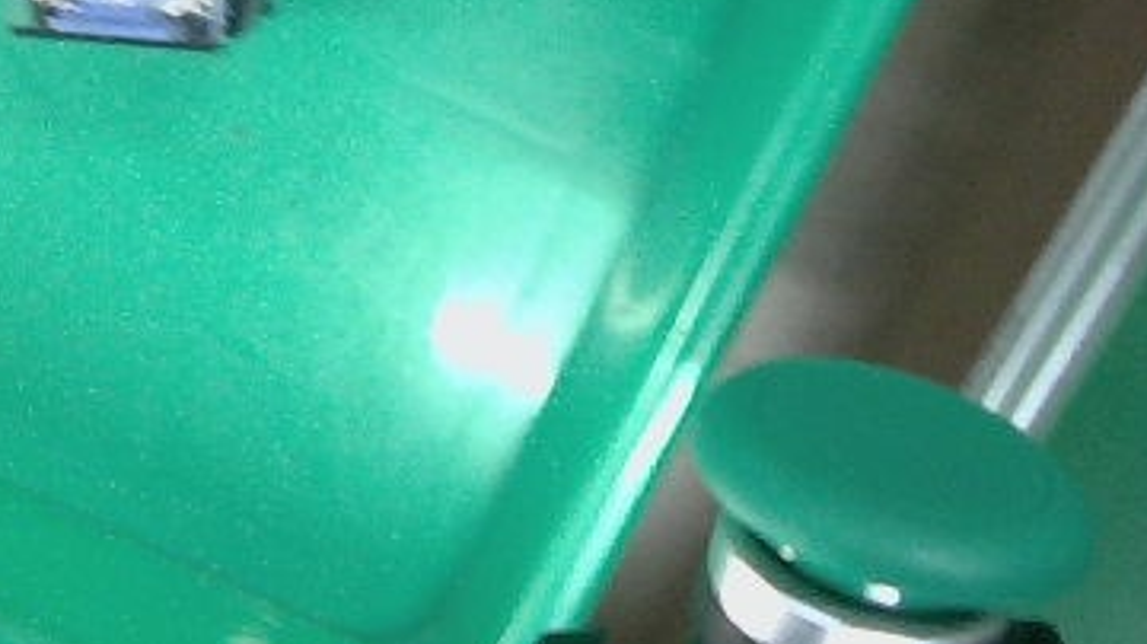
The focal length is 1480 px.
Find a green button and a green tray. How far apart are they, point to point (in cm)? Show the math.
Green button: at (900, 492), depth ≈ 13.4 cm
Green tray: at (224, 390), depth ≈ 27.0 cm
Offset across the image ≈ 10.3 cm
Depth offset = 27.0 - 13.4 = 13.6 cm
Straight-line distance = √(offset across the image² + depth offset²) = √(10.3² + 13.6²) = 17.1 cm
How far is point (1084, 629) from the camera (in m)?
0.245
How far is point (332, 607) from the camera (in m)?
0.281
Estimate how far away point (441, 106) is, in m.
0.256
